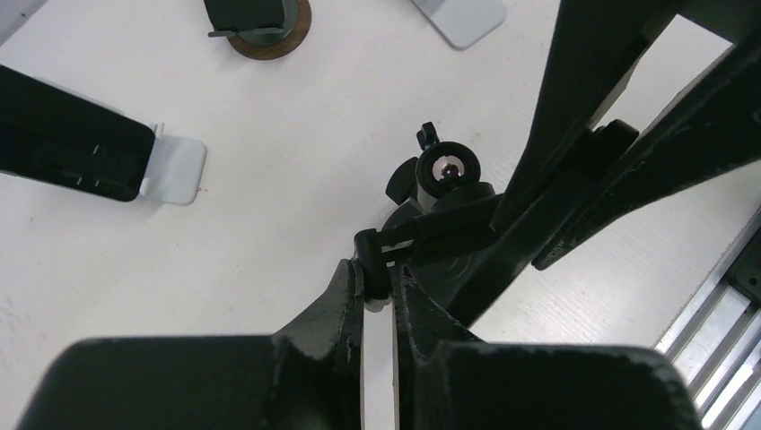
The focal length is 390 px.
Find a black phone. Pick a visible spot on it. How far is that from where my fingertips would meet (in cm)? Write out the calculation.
Where the fingertips would meet: pixel (381, 267), depth ≈ 14.9 cm
Black phone: pixel (74, 147), depth ≈ 29.4 cm
Forward = object depth − fingertip depth = 29.4 − 14.9 = 14.5 cm
Right of the fingertips ≈ -23.5 cm
Down from the fingertips ≈ -7.3 cm
Straight-line distance = √(forward² + right² + down²) = √(14.5² + (-23.5)² + (-7.3)²) = 28.6 cm
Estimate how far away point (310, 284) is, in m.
0.358
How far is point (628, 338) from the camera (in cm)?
33.4
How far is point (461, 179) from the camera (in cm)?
15.9
